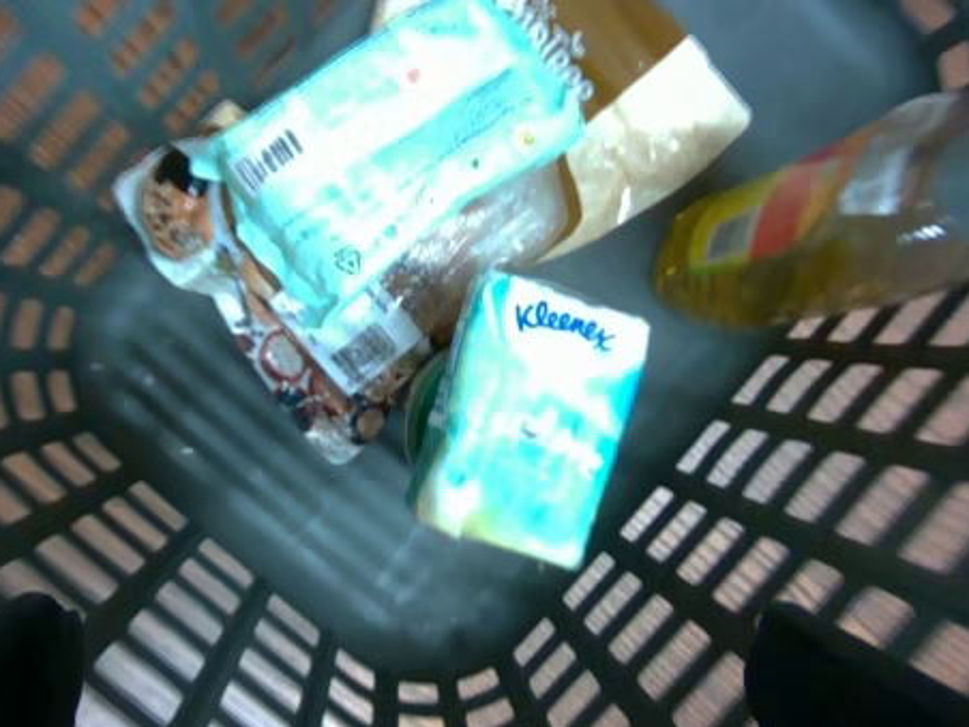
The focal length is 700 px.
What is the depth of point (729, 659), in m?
0.20
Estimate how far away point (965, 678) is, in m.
0.14
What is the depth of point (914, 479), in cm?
19.1
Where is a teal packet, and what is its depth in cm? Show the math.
Pixel: (530, 414)
Edge pixels: (487, 542), (570, 293)
Apparent size = √((570 − 487)² + (542 − 293)²) = 262 px
True size ≈ 7.4 cm
Distance from the camera = focal length × true size / apparent size = 700 × 7.4 / 262 = 19.8 cm
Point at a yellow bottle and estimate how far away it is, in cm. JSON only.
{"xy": [892, 215], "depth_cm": 17.7}
